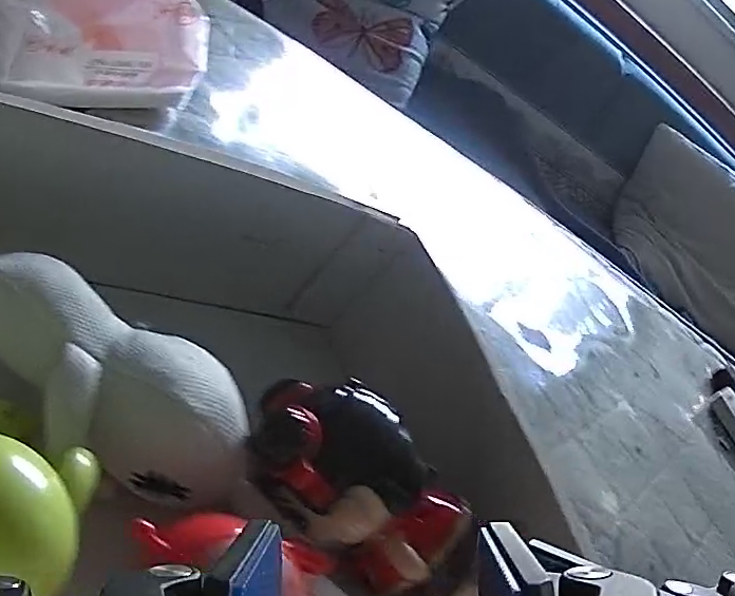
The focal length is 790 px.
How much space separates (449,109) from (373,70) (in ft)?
0.985

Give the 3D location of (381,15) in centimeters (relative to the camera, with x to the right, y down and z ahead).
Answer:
(2.8, -59.4, 156.9)

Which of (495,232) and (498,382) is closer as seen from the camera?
(498,382)

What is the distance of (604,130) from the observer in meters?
1.979

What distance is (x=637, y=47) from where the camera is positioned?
2.203m

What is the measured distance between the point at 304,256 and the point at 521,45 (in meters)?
1.703

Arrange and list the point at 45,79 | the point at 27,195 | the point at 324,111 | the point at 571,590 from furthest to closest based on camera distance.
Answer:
the point at 324,111 > the point at 45,79 > the point at 27,195 > the point at 571,590

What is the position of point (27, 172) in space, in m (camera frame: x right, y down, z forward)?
(-0.115, -0.044, 0.246)

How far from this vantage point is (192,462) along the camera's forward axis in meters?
0.223

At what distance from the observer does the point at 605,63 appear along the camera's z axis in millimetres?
1895

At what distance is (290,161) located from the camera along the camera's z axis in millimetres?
476

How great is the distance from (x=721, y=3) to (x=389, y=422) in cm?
285.2

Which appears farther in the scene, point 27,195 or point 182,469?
point 27,195

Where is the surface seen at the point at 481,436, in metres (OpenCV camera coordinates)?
(0.045, 0.054, 0.303)

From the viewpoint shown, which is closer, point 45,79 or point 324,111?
point 45,79

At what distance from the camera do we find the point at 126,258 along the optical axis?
11.61 inches

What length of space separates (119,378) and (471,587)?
138 millimetres

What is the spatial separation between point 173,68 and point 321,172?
13.1 centimetres

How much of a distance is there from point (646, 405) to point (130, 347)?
1.468ft

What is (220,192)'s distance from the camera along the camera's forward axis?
0.953 ft

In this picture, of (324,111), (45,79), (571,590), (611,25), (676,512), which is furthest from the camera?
(611,25)

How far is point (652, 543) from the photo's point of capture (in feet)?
1.433

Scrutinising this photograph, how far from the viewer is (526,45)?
186.8cm
